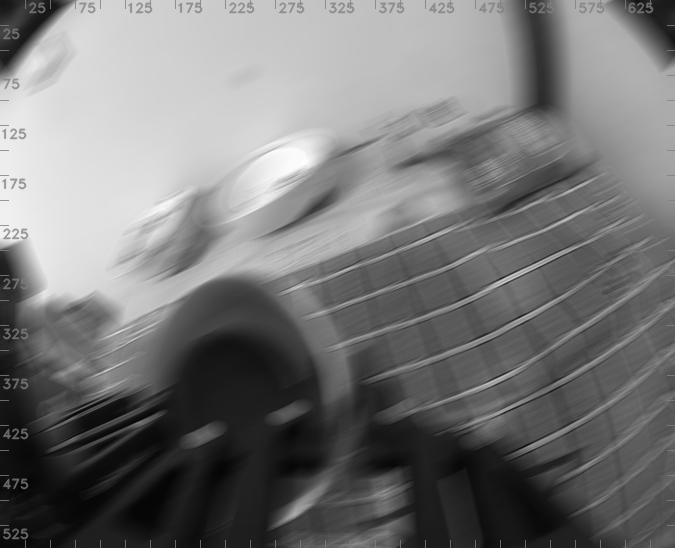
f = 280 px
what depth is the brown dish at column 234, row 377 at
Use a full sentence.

The z-distance from the camera to the brown dish at column 234, row 377 is 11.9 cm.

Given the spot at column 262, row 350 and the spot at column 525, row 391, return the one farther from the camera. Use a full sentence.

Between the spot at column 262, row 350 and the spot at column 525, row 391, the object deeper in the scene is the spot at column 525, row 391.

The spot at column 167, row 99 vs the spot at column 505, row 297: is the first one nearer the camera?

no

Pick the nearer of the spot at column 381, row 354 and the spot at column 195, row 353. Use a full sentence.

Of the spot at column 381, row 354 and the spot at column 195, row 353, the lower depth value goes to the spot at column 195, row 353.

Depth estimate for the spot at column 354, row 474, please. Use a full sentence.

The spot at column 354, row 474 sits 17.2 cm from the camera.

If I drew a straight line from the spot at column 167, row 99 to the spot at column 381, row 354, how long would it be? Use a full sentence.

Measured point to point, the spot at column 167, row 99 and the spot at column 381, row 354 are 49.4 cm apart.

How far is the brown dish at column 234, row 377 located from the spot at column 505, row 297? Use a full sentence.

A string stretched from the brown dish at column 234, row 377 to the spot at column 505, row 297 would measure 22.0 cm.

